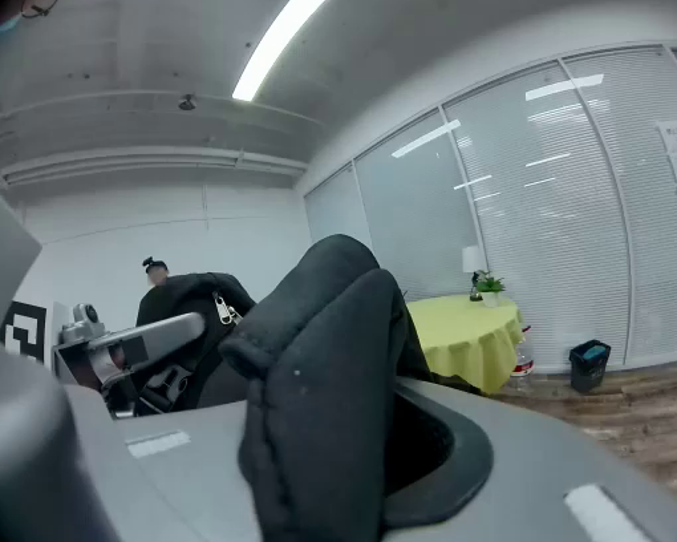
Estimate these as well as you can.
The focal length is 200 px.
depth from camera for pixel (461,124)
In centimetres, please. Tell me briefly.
Depth: 130 cm.
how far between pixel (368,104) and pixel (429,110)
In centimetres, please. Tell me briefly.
roughly 83 cm
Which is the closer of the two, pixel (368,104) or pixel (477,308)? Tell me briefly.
Pixel (477,308) is closer to the camera.
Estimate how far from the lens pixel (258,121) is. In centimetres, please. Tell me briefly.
The depth is 236 cm.
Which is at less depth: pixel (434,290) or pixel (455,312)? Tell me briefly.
Pixel (455,312) is in front.
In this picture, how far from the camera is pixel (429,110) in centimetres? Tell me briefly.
Maybe 146 cm.
